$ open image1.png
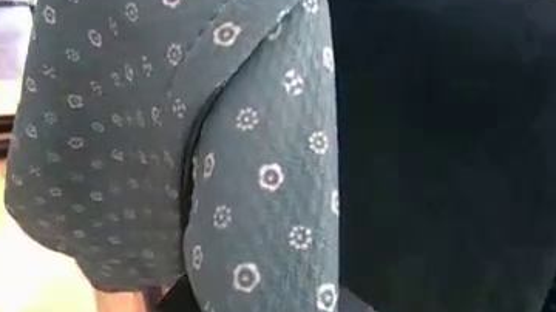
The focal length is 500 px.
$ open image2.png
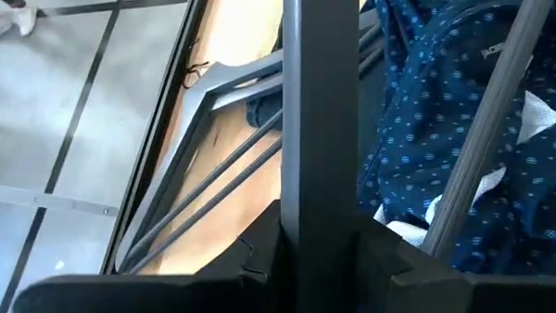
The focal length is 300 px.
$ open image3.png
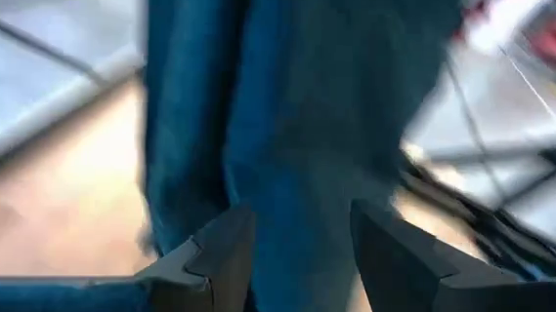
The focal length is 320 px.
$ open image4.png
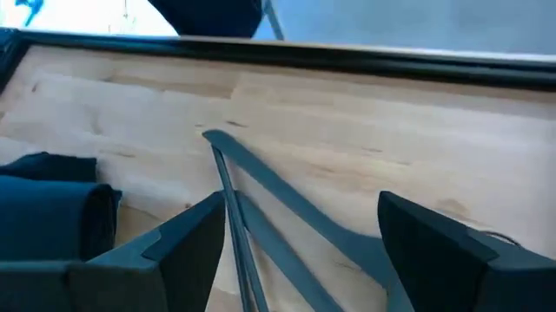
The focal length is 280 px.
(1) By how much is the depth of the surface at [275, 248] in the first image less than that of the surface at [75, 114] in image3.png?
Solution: 38.7 centimetres
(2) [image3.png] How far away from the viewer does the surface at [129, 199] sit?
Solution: about 40.7 centimetres
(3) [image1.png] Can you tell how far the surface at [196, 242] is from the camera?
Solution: about 7.3 centimetres
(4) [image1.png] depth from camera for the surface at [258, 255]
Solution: about 7.0 centimetres
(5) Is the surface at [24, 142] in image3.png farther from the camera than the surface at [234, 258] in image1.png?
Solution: yes
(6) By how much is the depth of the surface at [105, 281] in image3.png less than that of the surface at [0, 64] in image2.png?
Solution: 221.7 centimetres
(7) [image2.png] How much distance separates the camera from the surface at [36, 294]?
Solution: about 3.6 centimetres
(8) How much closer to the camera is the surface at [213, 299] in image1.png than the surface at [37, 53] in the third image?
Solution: 163.9 centimetres
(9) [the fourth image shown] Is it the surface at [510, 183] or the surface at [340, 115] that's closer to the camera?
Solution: the surface at [510, 183]
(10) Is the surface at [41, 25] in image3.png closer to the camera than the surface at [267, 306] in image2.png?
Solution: no
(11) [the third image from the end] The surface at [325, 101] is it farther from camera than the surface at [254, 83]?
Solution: no
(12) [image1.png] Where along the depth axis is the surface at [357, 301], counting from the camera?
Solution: about 7.9 centimetres
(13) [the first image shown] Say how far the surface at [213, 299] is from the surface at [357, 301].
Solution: about 2.4 centimetres
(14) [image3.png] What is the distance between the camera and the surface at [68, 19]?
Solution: about 202.3 centimetres
